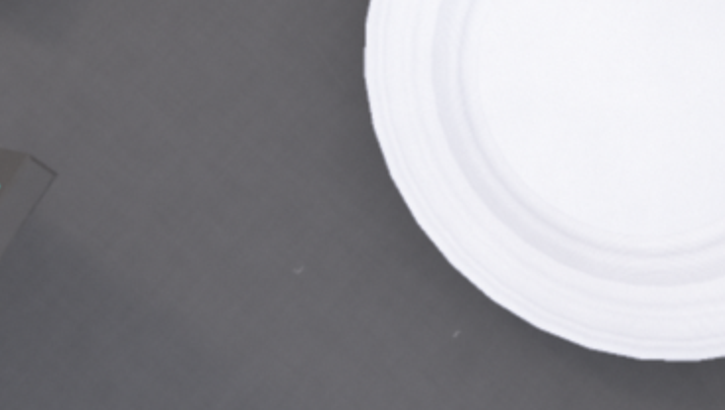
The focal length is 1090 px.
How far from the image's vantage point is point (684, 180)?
44.1 centimetres

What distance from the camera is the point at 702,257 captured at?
43.4 cm

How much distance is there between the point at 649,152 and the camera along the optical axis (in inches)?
17.35

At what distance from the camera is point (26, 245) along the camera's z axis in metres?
0.401

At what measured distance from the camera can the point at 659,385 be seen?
1.417 feet

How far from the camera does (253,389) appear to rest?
0.407 metres
